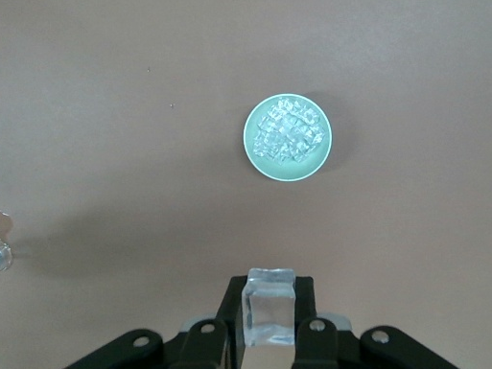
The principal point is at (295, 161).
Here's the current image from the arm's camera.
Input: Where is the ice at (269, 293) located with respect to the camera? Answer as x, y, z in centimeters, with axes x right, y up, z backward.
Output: (-1.1, -5.3, -14.8)
